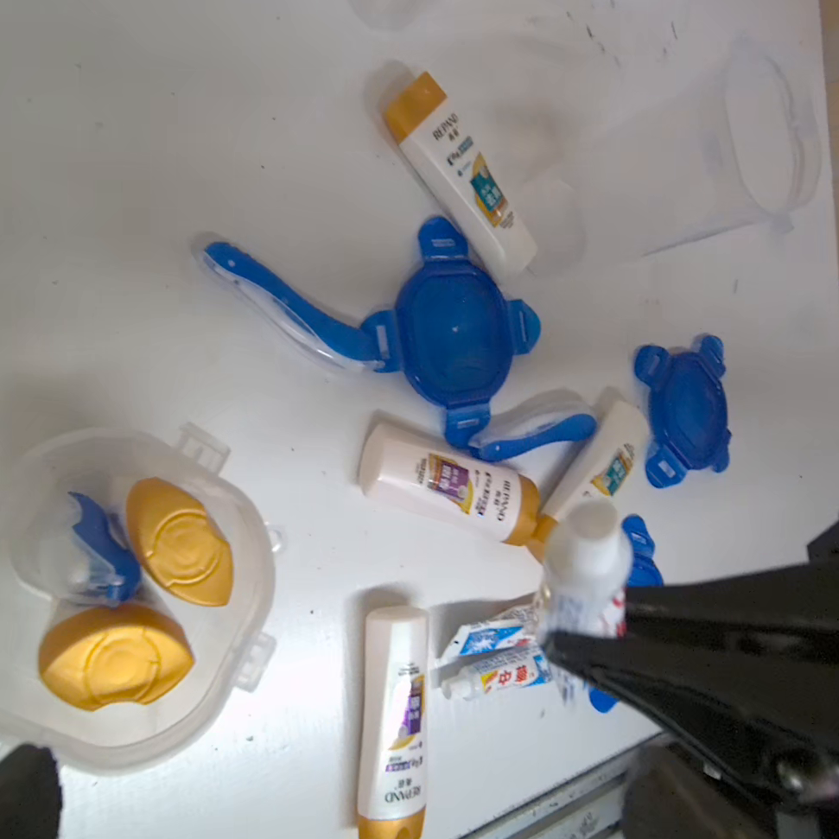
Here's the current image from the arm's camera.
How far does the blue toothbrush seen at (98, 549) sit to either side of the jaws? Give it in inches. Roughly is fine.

3 left

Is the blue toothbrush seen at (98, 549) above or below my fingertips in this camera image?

above

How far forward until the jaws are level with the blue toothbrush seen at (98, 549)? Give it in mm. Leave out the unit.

79

